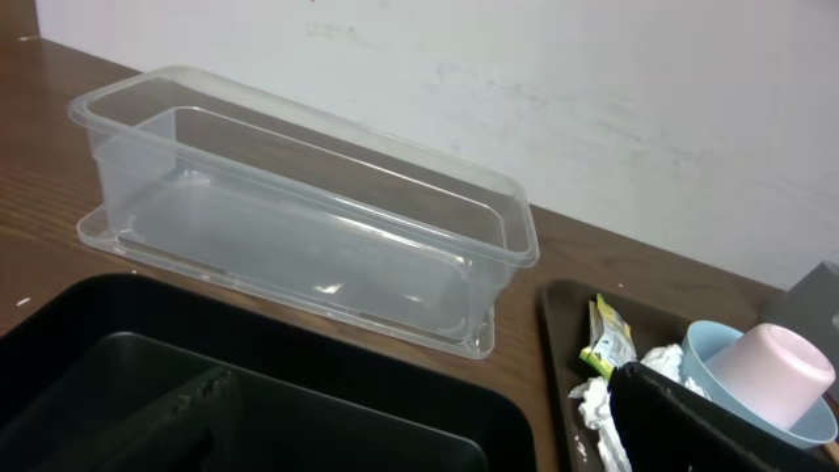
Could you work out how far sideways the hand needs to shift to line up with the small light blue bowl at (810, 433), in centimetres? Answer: right by 29.5cm
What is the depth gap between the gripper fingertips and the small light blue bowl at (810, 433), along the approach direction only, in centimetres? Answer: approx. 15.2cm
